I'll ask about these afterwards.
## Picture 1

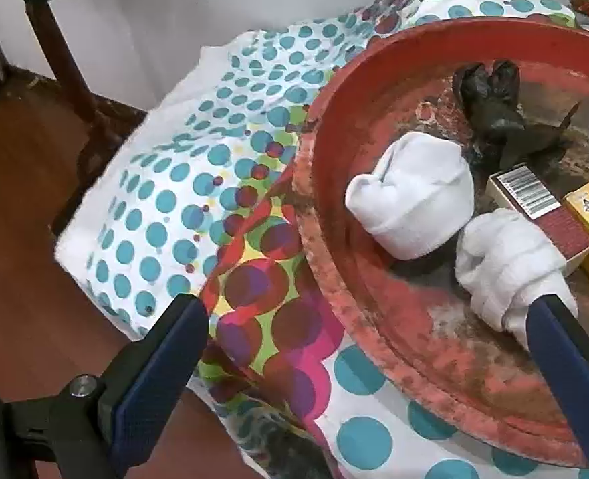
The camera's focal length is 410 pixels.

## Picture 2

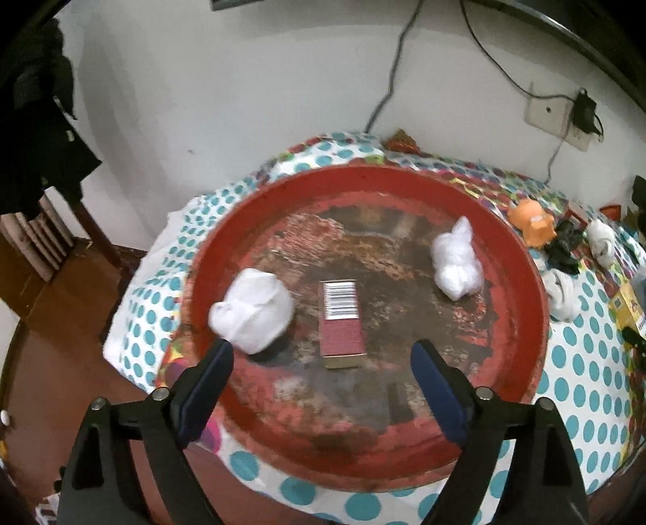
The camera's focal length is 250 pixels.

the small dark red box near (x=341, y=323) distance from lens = 17.0cm.
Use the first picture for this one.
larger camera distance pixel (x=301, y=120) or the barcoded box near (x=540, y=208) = Pixel (x=301, y=120).
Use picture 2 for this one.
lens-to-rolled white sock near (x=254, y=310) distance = 16.4cm.
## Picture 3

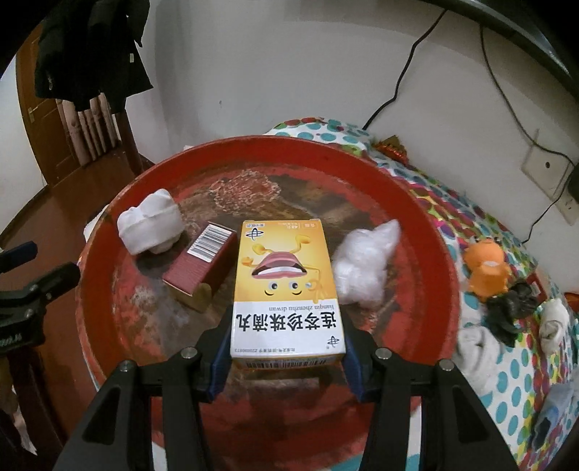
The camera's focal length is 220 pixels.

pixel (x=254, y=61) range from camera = 38.4cm.
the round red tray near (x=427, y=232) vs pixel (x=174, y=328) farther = The round red tray near (x=427, y=232).
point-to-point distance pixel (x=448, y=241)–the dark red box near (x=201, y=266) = 26.3cm.
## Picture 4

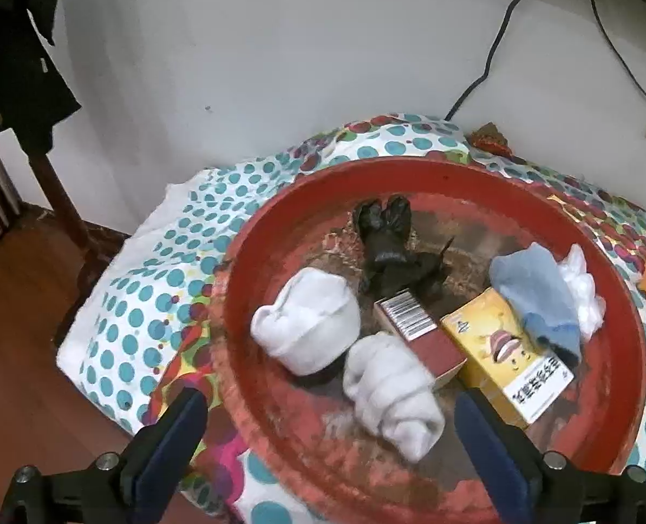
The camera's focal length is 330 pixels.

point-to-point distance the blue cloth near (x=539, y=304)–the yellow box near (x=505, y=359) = 4.6cm.
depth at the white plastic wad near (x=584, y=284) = 19.4cm.
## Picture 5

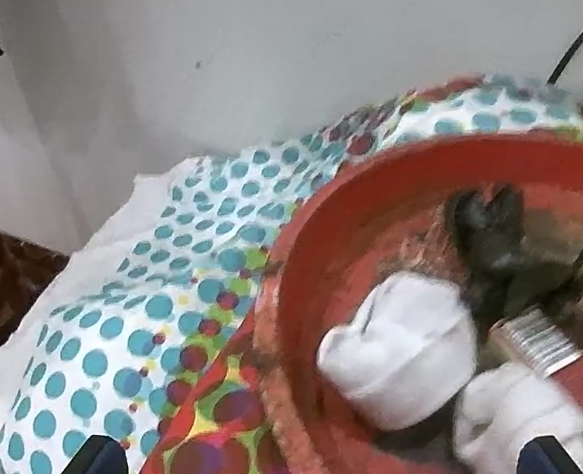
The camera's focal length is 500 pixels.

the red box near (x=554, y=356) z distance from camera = 18.2cm.
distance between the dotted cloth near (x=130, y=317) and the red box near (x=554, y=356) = 33.1cm.
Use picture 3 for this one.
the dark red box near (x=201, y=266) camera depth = 14.4cm.
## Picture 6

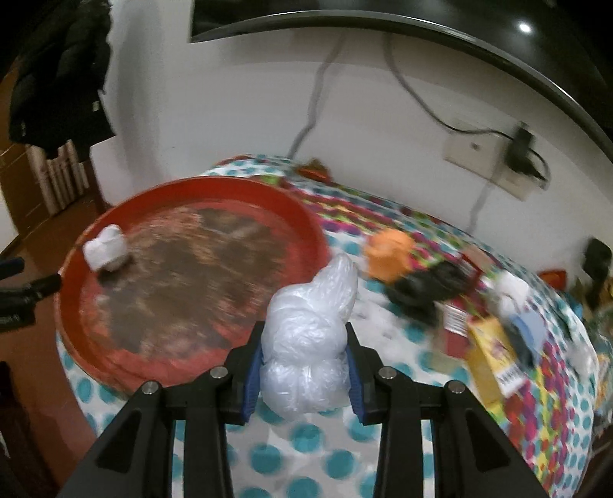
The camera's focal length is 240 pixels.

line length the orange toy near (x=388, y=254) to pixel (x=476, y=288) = 16.6cm.
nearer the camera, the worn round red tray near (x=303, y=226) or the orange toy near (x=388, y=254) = The orange toy.
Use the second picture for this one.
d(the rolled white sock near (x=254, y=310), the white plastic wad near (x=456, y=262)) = 16.7cm.
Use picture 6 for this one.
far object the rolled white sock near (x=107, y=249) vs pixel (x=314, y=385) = The rolled white sock near (x=107, y=249).
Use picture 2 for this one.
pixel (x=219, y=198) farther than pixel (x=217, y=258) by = 32.0cm.
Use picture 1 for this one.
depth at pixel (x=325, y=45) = 54.3cm.
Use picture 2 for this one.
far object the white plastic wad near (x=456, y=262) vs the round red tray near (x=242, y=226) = The round red tray.
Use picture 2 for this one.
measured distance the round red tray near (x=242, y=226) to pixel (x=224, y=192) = 36.5cm.
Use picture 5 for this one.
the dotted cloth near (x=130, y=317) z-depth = 40.4cm.
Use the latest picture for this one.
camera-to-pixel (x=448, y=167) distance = 31.8cm.
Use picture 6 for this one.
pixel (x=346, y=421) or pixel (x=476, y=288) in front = Pixel (x=346, y=421).
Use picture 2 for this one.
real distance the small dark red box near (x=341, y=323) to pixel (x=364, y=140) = 33.3cm.
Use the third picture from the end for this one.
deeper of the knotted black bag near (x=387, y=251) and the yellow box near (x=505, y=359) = The knotted black bag.
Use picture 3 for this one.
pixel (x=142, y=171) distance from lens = 87.0cm.
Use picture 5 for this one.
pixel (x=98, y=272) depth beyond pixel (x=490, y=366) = 34.7cm.
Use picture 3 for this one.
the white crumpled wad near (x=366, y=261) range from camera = 15.0cm.
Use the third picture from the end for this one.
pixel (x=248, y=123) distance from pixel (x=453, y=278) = 49.5cm.
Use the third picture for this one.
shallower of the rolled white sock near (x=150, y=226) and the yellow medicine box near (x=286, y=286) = The yellow medicine box.
